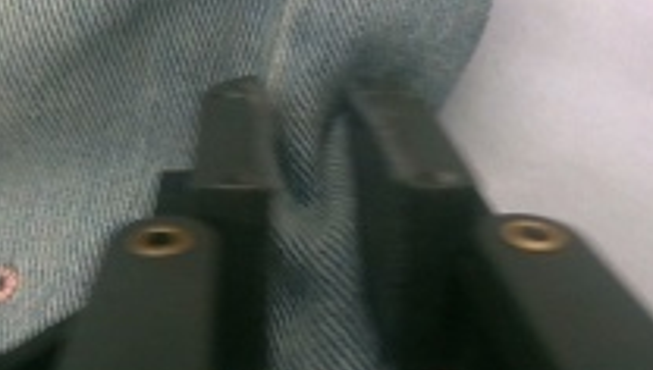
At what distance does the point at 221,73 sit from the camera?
0.10 m

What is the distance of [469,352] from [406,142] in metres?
0.03

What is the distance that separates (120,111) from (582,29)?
0.262 ft

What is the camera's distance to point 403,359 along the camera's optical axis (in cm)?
8.2

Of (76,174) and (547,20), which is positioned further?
(547,20)

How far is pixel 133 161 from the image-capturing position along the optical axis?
101 mm

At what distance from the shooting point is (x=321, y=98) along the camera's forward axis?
0.10 metres

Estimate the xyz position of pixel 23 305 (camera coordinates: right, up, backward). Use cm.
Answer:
(-4.5, -1.8, -9.7)

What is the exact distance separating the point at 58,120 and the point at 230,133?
32 millimetres

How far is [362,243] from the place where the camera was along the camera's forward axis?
0.09 metres

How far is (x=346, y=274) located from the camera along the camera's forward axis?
8.8 cm

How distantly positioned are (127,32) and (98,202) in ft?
0.09

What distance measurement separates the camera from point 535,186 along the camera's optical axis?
0.358 feet

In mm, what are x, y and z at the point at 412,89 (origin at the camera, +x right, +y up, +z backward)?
(12, 14, -99)

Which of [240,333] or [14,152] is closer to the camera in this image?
[240,333]

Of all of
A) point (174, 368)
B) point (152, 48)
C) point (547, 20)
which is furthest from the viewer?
point (547, 20)

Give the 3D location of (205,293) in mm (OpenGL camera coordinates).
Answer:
(-12, -10, -64)

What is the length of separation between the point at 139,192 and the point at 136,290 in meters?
0.04

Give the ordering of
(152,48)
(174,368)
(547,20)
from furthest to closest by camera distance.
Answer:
1. (547,20)
2. (152,48)
3. (174,368)

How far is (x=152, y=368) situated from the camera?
5.6 cm

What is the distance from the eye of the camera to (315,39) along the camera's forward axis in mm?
97

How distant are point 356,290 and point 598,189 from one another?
4.5 cm

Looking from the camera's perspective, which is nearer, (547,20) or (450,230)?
(450,230)
